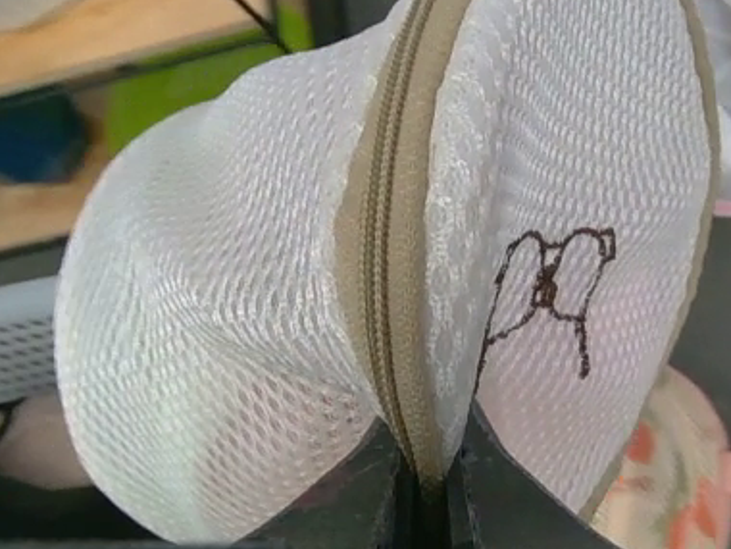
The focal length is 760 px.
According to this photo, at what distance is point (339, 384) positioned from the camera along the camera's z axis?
14.2 cm

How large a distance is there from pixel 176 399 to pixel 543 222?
9.8 cm

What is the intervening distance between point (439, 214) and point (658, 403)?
0.32 m

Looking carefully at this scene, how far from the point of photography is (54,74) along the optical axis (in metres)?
0.36

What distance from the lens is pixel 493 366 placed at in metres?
0.13

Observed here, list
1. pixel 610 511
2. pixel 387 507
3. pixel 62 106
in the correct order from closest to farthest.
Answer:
pixel 387 507 < pixel 610 511 < pixel 62 106

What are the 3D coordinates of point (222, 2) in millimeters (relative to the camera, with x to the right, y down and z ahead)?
(-63, -120, 347)

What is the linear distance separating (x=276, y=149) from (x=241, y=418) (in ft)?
0.19

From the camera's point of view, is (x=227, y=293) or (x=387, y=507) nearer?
(x=387, y=507)

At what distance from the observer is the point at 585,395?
14.7 centimetres

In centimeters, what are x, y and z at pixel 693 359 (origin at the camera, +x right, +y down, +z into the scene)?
(18.7, 4.8, 41.1)

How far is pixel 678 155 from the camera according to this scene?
0.15 m

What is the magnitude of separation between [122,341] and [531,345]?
0.11m

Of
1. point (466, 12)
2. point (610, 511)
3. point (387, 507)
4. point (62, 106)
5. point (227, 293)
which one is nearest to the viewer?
point (387, 507)

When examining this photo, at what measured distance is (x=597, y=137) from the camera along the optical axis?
135 mm

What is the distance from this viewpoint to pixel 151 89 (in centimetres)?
51.8

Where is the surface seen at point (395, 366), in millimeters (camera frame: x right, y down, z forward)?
(4, 12, 101)

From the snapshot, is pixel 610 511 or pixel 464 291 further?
pixel 610 511

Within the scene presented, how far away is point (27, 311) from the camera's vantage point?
0.41m

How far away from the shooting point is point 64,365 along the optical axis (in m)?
0.21

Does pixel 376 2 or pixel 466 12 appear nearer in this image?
pixel 466 12

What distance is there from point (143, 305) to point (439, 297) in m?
0.10

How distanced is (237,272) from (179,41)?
23.0 centimetres
